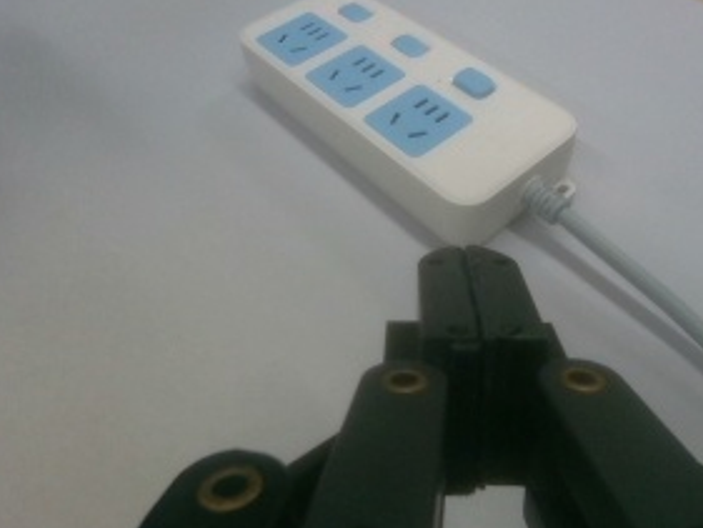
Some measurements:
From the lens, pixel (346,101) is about 9.3 inches away.
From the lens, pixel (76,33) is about 13.6 inches away.
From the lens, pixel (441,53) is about 9.8 inches away.
